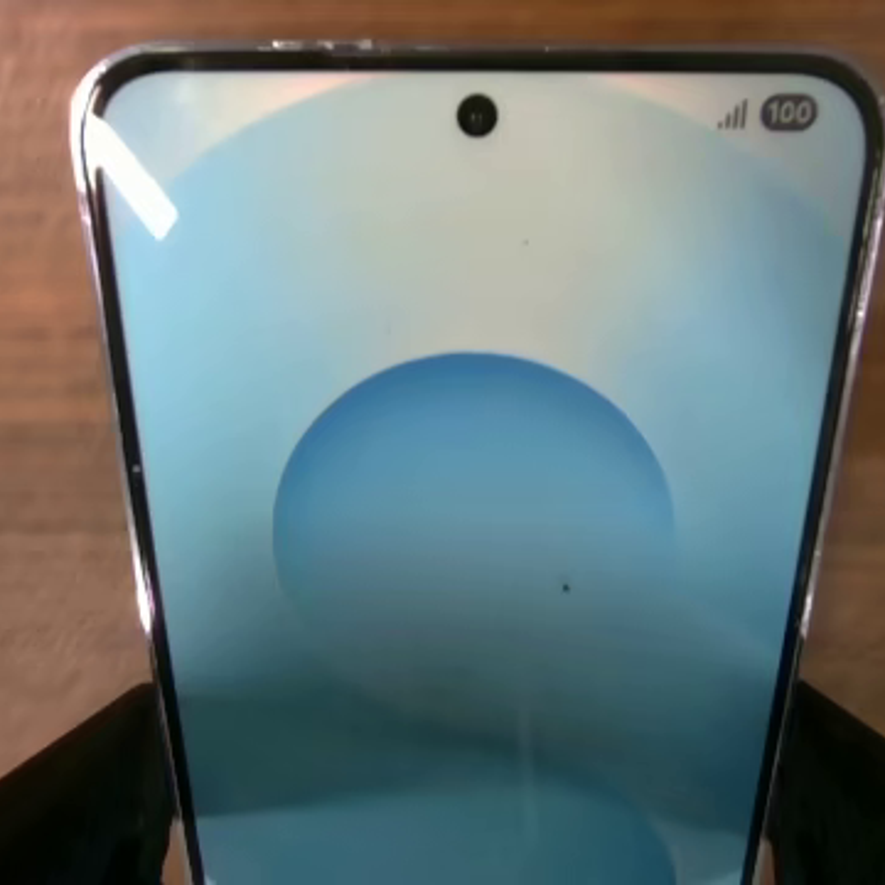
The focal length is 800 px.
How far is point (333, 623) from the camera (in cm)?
8.5
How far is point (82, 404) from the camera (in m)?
0.091
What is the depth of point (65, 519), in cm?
9.6
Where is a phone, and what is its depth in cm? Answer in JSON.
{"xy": [483, 266], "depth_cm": 7.4}
